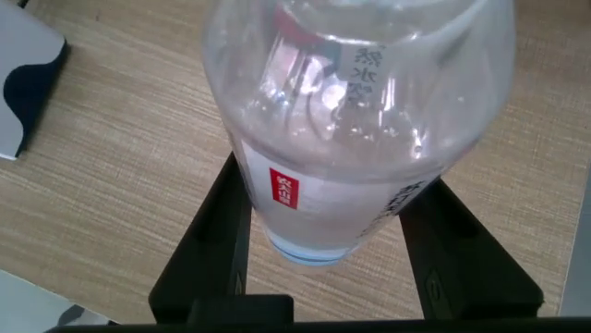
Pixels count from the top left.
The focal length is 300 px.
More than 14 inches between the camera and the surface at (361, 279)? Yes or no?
No
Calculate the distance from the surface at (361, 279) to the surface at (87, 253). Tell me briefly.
The distance is about 8.2 inches.
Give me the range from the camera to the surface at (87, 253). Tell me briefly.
The surface at (87, 253) sits about 8.9 inches away.
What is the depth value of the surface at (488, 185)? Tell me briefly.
That's 8.7 inches.
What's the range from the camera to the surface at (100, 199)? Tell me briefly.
It's roughly 9.3 inches from the lens.
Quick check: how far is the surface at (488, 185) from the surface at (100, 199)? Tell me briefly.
Roughly 11.7 inches.
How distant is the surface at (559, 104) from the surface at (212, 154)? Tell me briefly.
Best guess: 10.7 inches.
